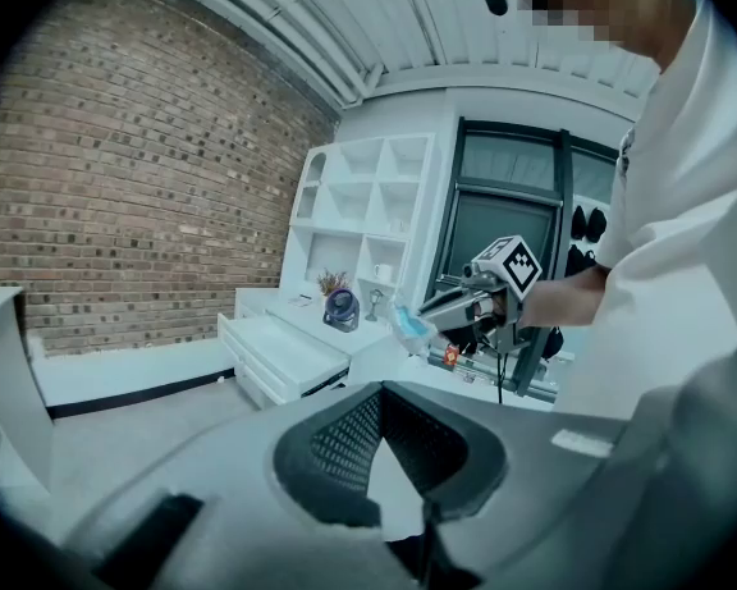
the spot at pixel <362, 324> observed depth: 43 inches.
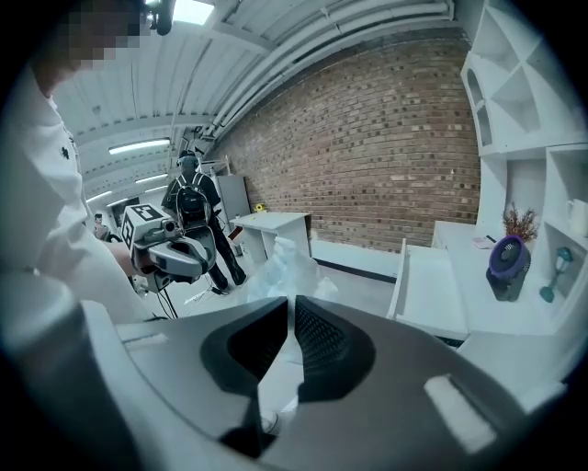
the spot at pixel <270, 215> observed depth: 84 inches.
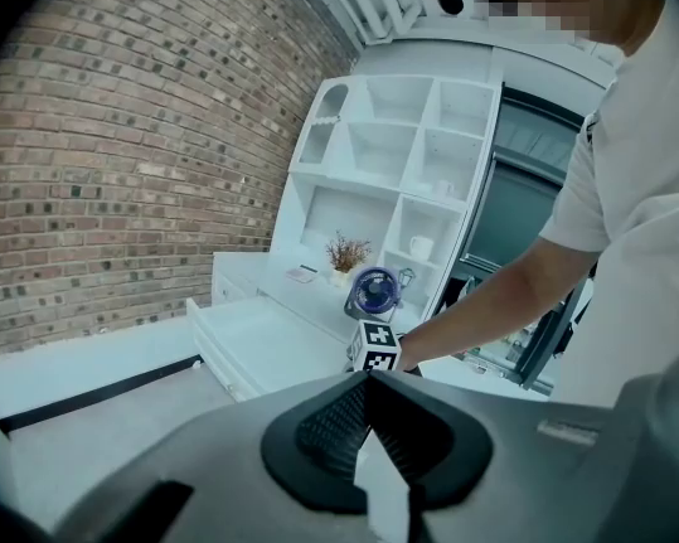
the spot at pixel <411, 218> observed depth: 38 inches.
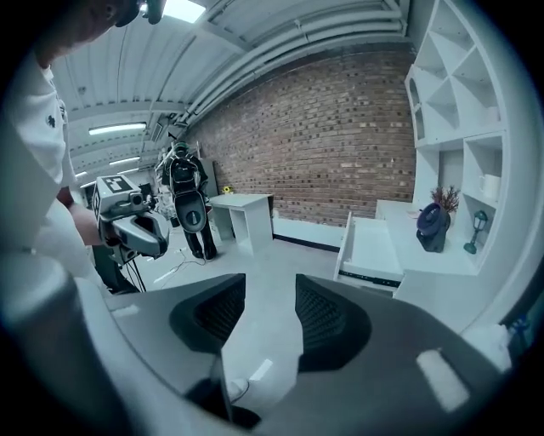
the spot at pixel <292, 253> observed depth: 68 inches.
